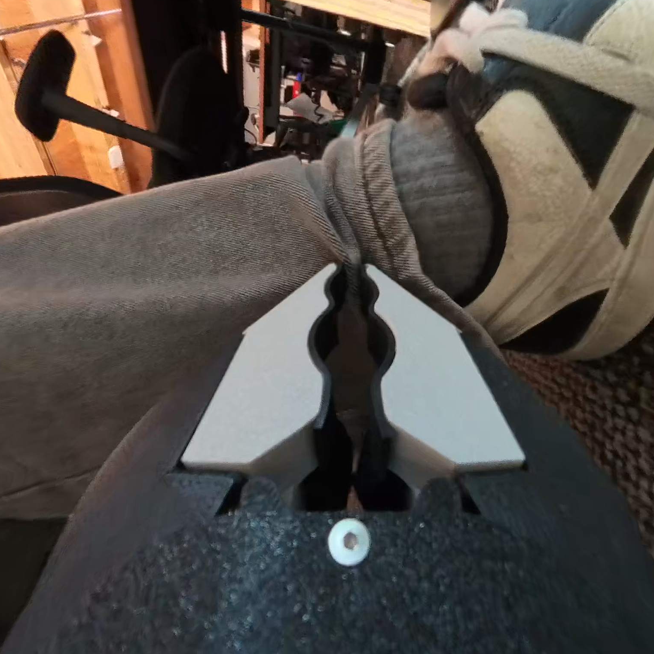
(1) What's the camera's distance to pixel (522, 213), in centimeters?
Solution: Around 12.0 cm.
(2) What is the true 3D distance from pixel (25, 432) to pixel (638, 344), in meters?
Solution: Best guess: 0.299 m.
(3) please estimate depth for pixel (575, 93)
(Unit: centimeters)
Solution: 10.1 cm, roughly.
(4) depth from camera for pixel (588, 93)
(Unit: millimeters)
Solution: Pixel (588, 93) sits about 100 mm away.
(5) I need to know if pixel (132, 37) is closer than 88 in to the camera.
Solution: Yes.
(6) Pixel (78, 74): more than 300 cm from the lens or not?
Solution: Yes.
